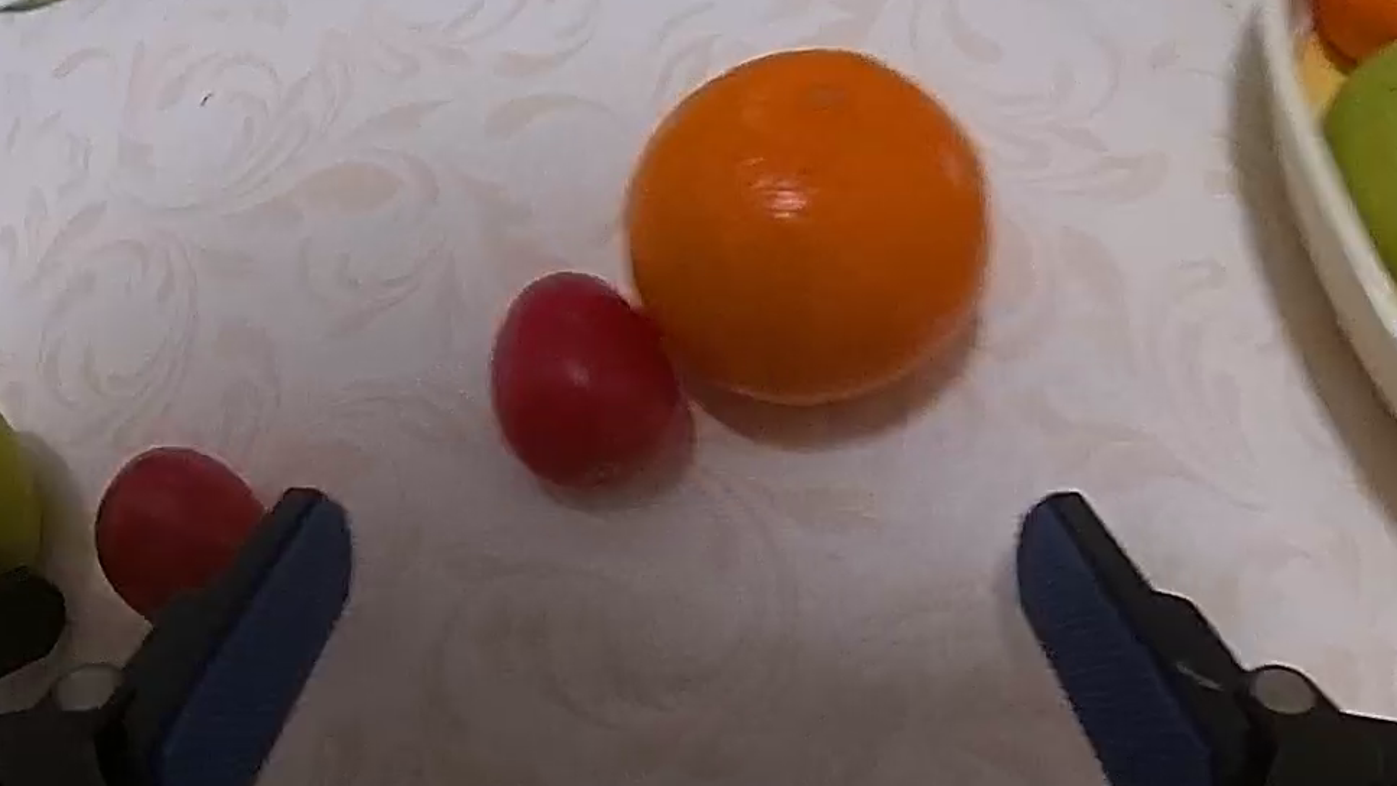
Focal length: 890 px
**Question:** Is more or less of the cream bowl at 1386,318 found on the photo's right half than on its left half?
**Answer:** more

**Question:** To put the cream bowl at 1386,318 at the image centre by turning the camera, should the camera turn left or right?
**Answer:** right

